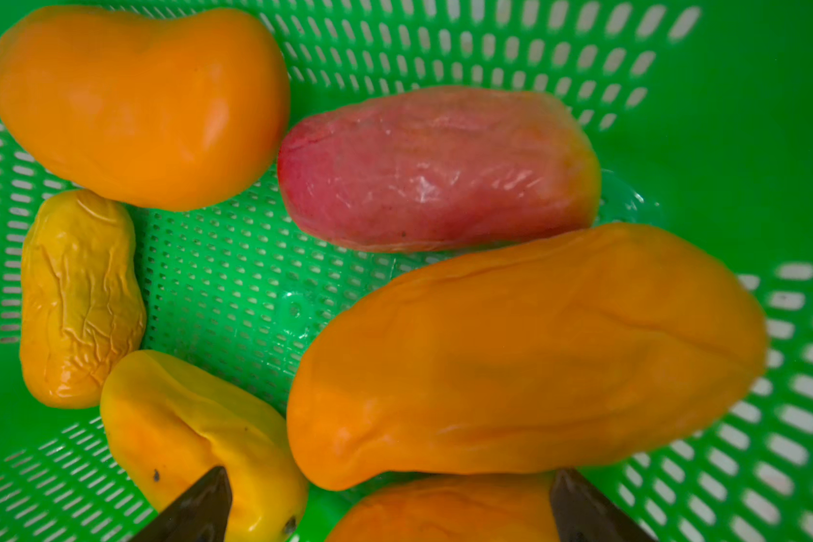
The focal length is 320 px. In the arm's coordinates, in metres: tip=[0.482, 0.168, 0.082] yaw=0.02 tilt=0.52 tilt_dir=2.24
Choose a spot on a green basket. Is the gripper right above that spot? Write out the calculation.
Green basket: pixel (708, 85)
Going straight down, the gripper lands at: (399, 464)
Error right in the image ≈ 0.079 m
Error up in the image ≈ 0.102 m
Image right, in the arm's axes = (cos(yaw), sin(yaw)) = (cos(0.02), sin(0.02)) = (1.000, 0.020)
Image up, in the arm's axes = (-sin(yaw), cos(yaw)) = (-0.020, 1.000)
Move = error right × image right + error up × image up = 0.079 × (1.000, 0.020) + 0.102 × (-0.020, 1.000) = (0.077, 0.104) m
Target = tip + move = (0.482, 0.168) + (0.077, 0.104) = (0.559, 0.272) m
Distance to move = √(0.077² + 0.104²) = 0.129 m
Lined up (within 0.02 m)? 0.129 ≥ 0.02, so no
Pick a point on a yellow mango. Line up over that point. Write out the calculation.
Yellow mango: pixel (183, 422)
Going straight down, the gripper lands at: (399, 464)
Error right in the image ≈ -0.113 m
Error up in the image ≈ -0.011 m (measured in the arm's xy plane; from this camera angle, the point appears above the landing spot)
Image right, in the arm's axes = (cos(yaw), sin(yaw)) = (cos(0.02), sin(0.02)) = (1.000, 0.020)
Image up, in the arm's axes = (-sin(yaw), cos(yaw)) = (-0.020, 1.000)
Move = error right × image right + error up × image up = -0.113 × (1.000, 0.020) + (-0.011) × (-0.020, 1.000) = (-0.113, -0.013) m
Target = tip + move = (0.482, 0.168) + (-0.113, -0.013) = (0.369, 0.155) m
Distance to move = √((-0.113)² + (-0.013)²) = 0.114 m
Lined up before moving (within 0.02 m)? 0.114 ≥ 0.02, so no
